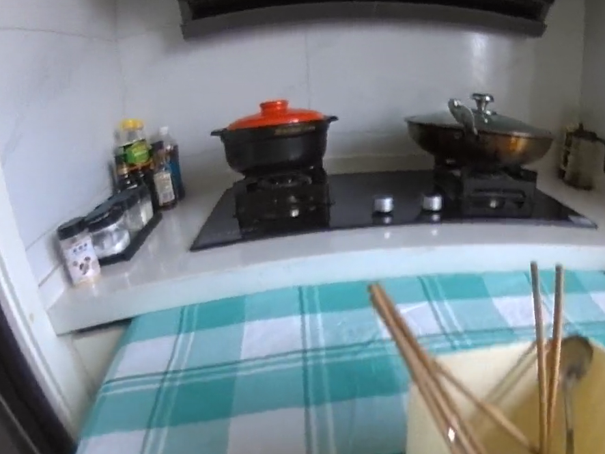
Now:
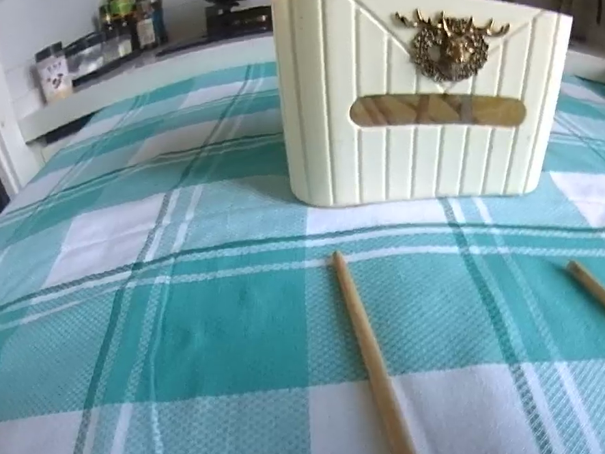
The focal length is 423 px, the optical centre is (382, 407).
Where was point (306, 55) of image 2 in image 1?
out of view
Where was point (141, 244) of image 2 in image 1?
out of view
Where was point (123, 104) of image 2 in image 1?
[168, 316]
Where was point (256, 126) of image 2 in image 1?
[356, 440]
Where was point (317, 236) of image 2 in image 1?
out of view
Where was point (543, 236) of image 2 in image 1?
out of view
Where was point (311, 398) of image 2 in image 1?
out of view
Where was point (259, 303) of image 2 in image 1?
out of view
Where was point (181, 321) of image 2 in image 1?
out of view
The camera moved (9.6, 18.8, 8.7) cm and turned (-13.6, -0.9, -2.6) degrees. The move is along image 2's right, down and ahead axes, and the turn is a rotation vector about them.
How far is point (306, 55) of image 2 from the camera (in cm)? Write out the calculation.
Same point in image 1: out of view, so can't triangulate
Estimated depth ≈ 14.3 cm
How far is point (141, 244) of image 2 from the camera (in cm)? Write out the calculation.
Same point in image 1: out of view, so can't triangulate
Estimated depth ≈ 20.8 cm
